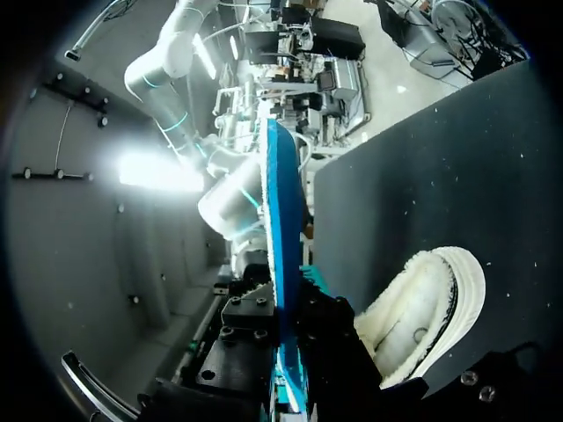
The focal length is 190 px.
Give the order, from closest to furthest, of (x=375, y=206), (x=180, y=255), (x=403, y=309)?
(x=403, y=309) < (x=375, y=206) < (x=180, y=255)

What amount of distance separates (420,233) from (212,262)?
5.556 metres

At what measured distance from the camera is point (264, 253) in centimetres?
28.3

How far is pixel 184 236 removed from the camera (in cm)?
371.6

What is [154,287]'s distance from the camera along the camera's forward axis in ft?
8.664

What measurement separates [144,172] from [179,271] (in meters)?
2.611

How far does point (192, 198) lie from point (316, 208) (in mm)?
4047

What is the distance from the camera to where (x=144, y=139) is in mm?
2059

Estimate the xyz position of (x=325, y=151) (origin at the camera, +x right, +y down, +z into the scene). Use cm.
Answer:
(27.3, -47.0, 127.2)

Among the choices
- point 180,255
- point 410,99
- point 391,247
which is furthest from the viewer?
point 180,255

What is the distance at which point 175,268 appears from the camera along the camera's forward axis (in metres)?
3.366

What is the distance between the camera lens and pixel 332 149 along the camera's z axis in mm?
1287

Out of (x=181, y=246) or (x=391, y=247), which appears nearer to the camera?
(x=391, y=247)

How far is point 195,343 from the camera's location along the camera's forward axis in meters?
2.913

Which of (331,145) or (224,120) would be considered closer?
(224,120)

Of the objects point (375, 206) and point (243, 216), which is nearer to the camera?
point (375, 206)

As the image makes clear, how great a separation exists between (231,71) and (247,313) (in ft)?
18.601

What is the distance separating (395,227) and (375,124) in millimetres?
1572

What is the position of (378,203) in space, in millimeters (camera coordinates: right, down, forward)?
(134, -19, 249)

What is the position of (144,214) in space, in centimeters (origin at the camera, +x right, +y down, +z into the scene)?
(-241.3, -4.3, 247.2)

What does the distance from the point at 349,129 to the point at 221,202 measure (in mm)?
1866

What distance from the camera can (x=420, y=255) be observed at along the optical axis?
108 millimetres

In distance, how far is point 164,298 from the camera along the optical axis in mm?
2878
